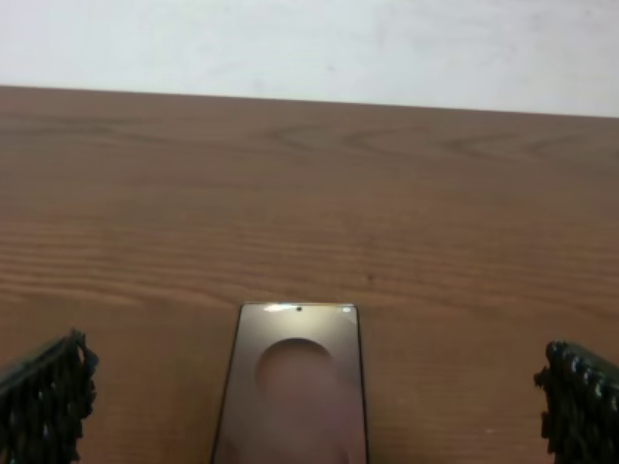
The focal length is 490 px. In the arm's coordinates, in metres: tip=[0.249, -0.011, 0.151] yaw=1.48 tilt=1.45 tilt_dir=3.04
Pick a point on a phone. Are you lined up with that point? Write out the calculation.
Phone: pixel (293, 390)
Where the gripper would land if lowered vertically: below the image
Gap right in the image ≈ -0.008 m
Gap up in the image ≈ 0.107 m
Image right, in the arm's axes = (cos(yaw), sin(yaw)) = (cos(1.48), sin(1.48)) = (0.091, 0.996)
Image up, in the arm's axes = (-sin(yaw), cos(yaw)) = (-0.996, 0.091)
Move = gap right · image right + gap up · image up = -0.008 · (0.091, 0.996) + 0.107 · (-0.996, 0.091) = (-0.107, 0.002) m
New position = tip + move = (0.249, -0.011) + (-0.107, 0.002) = (0.142, -0.009) m
Distance to move = √((-0.107)² + 0.002²) = 0.107 m
Lined up (within 0.02 m)? 0.107 ≥ 0.02, so no
